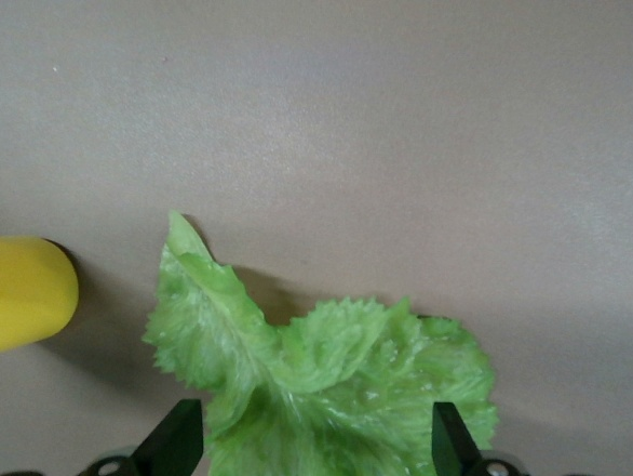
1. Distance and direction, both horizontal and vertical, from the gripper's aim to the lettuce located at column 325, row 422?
right: 1 millimeter / down: 7 millimeters
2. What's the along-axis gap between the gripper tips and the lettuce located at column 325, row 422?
7 millimeters
